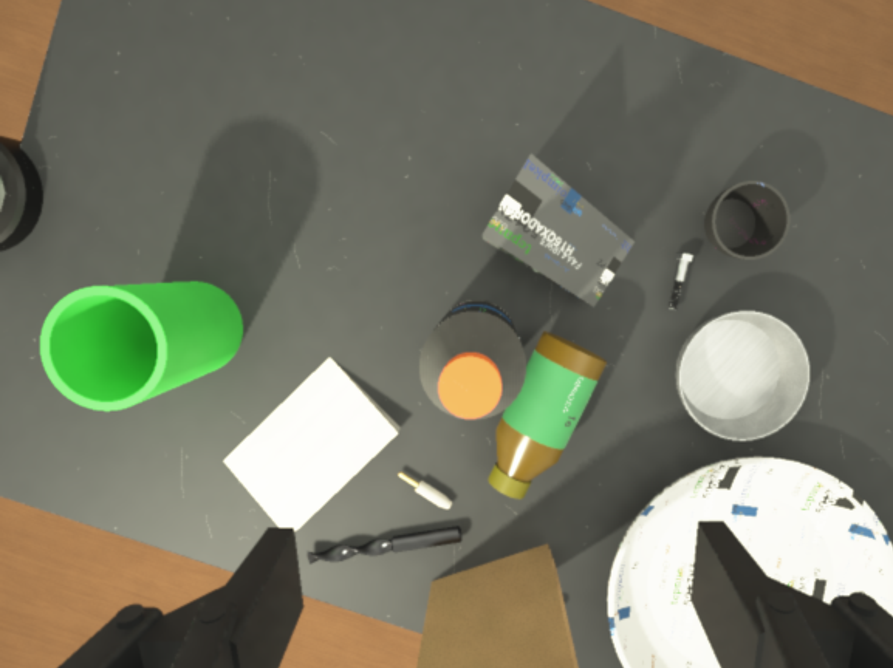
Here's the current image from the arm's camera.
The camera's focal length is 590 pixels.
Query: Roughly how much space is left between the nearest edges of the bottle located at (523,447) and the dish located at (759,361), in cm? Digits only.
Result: 5
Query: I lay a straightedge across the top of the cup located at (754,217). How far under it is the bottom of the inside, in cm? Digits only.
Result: 3
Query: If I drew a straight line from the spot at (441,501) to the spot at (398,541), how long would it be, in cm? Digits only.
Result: 5
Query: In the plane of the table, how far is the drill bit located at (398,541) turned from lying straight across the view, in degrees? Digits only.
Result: 9
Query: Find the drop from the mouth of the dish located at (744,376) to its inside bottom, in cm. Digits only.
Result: 3
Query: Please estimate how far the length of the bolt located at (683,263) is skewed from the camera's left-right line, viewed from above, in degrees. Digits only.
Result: 79
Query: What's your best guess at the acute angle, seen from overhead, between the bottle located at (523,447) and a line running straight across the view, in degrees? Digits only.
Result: 65
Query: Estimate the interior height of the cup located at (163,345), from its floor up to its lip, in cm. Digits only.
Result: 11
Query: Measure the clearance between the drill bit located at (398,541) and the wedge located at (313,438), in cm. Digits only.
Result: 2
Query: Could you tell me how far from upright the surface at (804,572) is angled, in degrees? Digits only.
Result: 90
